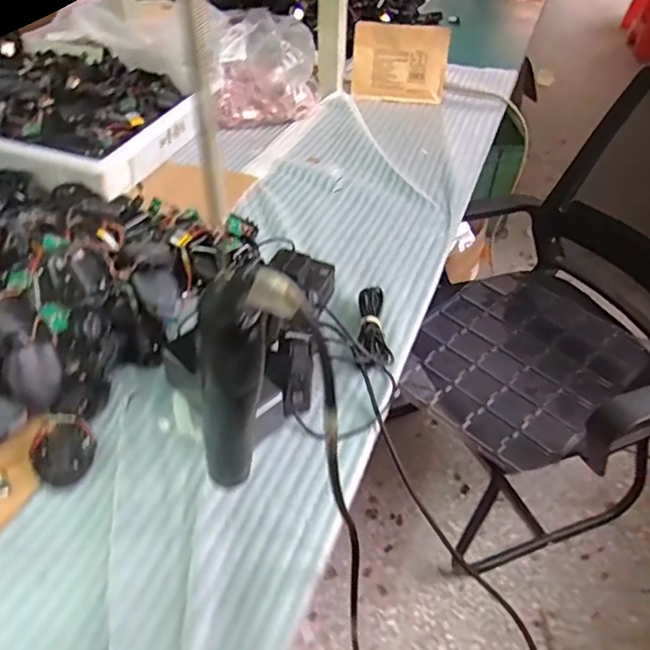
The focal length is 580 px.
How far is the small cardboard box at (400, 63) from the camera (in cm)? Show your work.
Endpoints: (352, 63), (447, 63)
Actual size ≈ 18.3 cm
Size in the image = 447 − 352 = 95 px
Distance from the camera = focal length × actual size ÷ size in the image = 580 × 18.3 ÷ 95 = 111.7 cm
